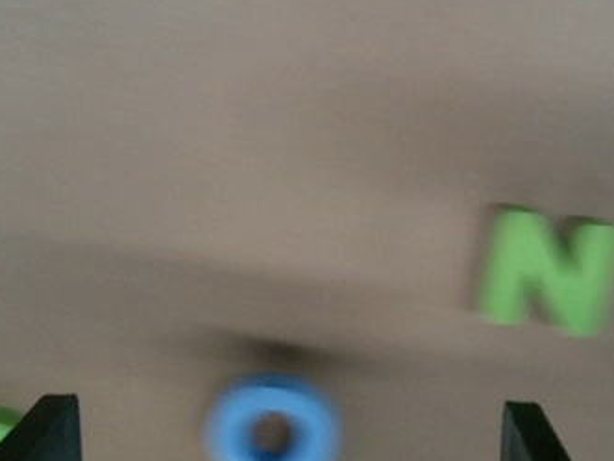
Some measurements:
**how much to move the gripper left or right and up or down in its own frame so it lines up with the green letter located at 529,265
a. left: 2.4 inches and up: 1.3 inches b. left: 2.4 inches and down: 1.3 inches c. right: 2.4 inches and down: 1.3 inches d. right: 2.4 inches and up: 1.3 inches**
d

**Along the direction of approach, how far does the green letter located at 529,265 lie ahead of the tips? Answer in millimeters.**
25 millimeters

